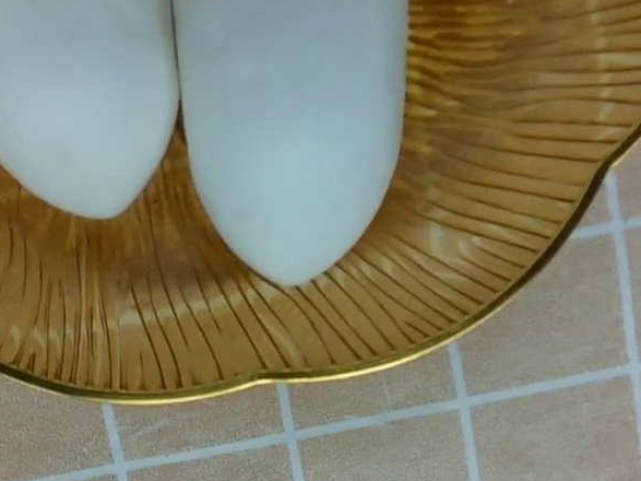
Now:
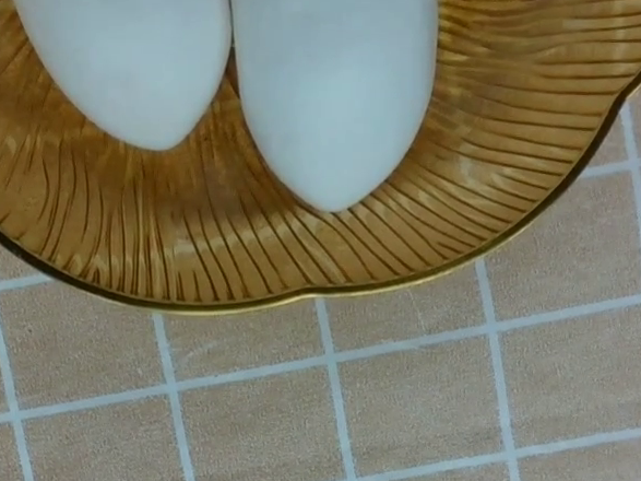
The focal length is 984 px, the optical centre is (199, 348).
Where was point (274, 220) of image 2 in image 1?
[228, 288]
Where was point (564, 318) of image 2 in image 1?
[540, 392]
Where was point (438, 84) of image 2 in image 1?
[406, 143]
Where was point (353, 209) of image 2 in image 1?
[314, 279]
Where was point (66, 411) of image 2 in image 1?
out of view
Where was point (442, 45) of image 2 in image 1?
[411, 99]
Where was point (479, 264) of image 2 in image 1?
[450, 341]
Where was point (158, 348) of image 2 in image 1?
[106, 425]
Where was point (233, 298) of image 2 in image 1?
[181, 386]
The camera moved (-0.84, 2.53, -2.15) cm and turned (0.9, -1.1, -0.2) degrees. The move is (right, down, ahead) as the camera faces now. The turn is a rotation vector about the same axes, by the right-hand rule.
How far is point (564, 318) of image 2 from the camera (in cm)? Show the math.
In image 1: (540, 392)
Lens distortion: small
Without the rotation = (540, 392) rotated by (-0.9, 1.1, 0.2) degrees = (561, 409)
Disparity in y = 409 - 318 = 91 px
Pixels from centre = 409 - 348 = 61 px
Depth = (focal length * move down - pixels from centre * move ahead) / disparity = (984 * 2.53 - 61 * (-2.15)) / 91 = (2489.52 - (-131.15)) / 91 = 2620.67 / 91 = 28.8 cm
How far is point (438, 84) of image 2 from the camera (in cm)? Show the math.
In image 1: (406, 143)
Lens distortion: small
Without the rotation = (406, 143) rotated by (-0.9, 1.1, 0.2) degrees = (426, 159)
Disparity in y = 159 - 84 = 75 px
Pixels from centre = 159 - 348 = -189 px
Depth = (focal length * move down - pixels from centre * move ahead) / disparity = (984 * 2.53 - (-189) * (-2.15)) / 75 = (2489.52 - 406.35) / 75 = 2083.17 / 75 = 27.8 cm
